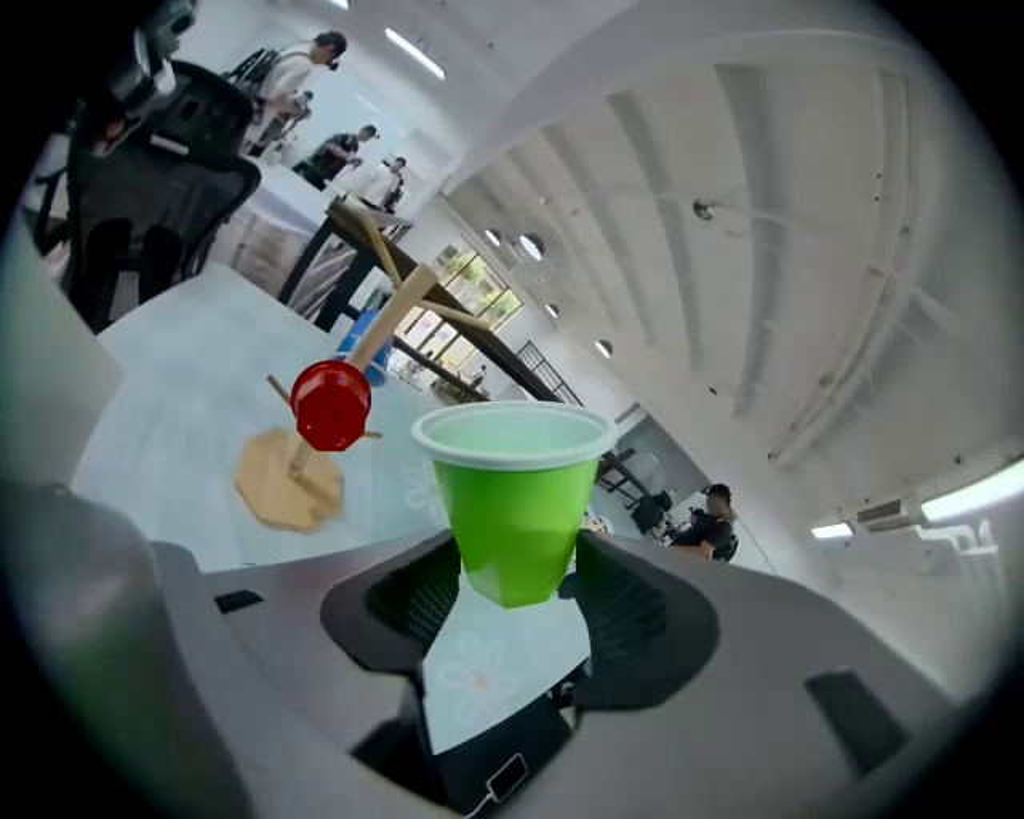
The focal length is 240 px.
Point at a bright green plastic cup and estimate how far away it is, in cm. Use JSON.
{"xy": [517, 464], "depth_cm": 6.7}
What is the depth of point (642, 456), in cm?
526.5
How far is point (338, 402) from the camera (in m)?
0.14
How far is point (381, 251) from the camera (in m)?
0.16
